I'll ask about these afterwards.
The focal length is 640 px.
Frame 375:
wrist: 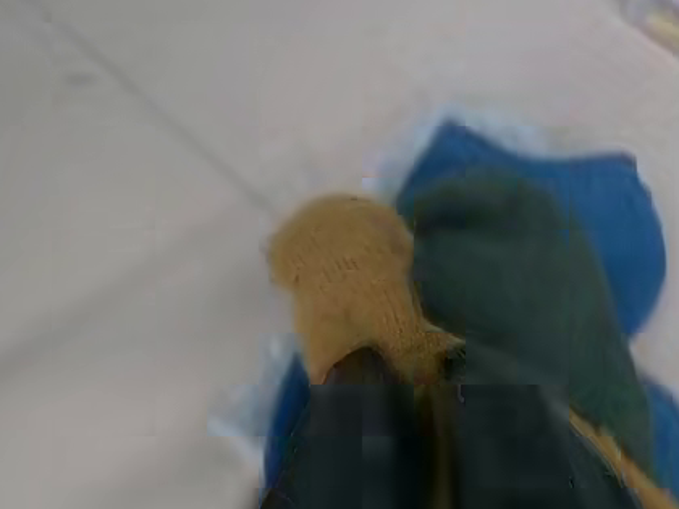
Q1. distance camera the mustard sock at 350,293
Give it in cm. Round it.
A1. 10

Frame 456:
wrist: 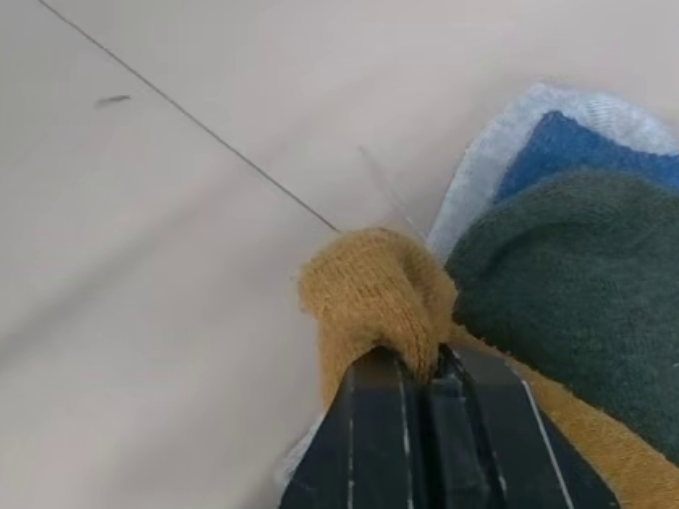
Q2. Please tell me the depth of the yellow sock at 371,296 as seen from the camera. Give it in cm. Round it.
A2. 9

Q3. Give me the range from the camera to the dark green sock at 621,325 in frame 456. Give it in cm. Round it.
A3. 12

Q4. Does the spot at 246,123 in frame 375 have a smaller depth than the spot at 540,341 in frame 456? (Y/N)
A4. N

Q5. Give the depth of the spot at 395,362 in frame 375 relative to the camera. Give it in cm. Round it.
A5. 9

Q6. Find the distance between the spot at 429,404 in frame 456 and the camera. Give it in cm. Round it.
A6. 7

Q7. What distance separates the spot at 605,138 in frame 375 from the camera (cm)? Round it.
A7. 29

